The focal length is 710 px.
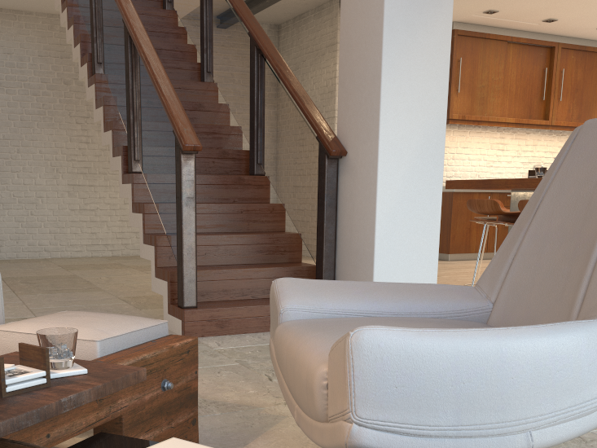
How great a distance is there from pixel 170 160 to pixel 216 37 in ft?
6.78

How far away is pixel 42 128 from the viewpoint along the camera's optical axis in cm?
872

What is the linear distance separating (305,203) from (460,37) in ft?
17.3

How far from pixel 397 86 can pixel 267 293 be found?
1398 mm

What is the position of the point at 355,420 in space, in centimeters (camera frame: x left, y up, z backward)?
(-11, -38, -134)

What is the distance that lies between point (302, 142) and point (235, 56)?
1.28 metres

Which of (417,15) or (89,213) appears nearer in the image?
(417,15)

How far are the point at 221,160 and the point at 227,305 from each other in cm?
154

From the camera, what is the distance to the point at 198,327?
12.8ft

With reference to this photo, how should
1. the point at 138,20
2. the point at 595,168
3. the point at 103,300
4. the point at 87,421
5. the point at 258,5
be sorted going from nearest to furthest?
the point at 87,421
the point at 595,168
the point at 138,20
the point at 103,300
the point at 258,5

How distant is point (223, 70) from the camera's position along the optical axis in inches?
228

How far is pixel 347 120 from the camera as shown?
4279mm

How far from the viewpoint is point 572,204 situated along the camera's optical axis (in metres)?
1.98

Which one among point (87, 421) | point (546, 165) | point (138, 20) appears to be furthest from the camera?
point (546, 165)

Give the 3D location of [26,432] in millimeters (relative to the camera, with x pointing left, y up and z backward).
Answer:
(585, -444, -1450)

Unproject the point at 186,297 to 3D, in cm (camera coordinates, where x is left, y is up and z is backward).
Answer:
(62, -41, -393)

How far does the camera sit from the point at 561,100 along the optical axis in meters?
9.91

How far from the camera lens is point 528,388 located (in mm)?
1437

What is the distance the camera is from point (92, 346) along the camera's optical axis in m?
1.85

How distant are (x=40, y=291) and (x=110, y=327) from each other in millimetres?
4097

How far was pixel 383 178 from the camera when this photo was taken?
4.02 meters

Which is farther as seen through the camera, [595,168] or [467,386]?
[595,168]

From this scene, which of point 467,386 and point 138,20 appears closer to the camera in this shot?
point 467,386
